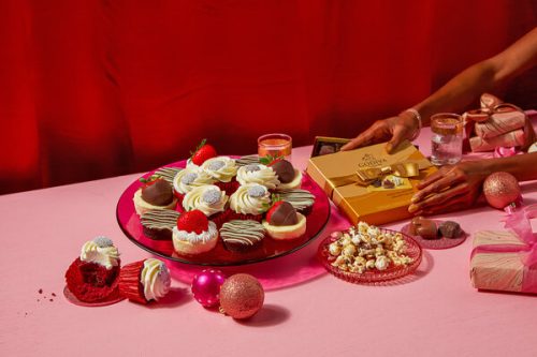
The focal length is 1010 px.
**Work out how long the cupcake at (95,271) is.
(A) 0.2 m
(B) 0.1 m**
B

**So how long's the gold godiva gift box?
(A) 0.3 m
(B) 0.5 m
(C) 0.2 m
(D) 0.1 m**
C

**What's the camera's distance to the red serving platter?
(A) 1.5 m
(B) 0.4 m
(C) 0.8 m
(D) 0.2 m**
A

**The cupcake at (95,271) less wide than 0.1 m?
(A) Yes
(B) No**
A

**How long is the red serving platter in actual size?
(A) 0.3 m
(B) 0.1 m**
A

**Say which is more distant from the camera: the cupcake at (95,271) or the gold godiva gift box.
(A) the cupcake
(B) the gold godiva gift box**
B

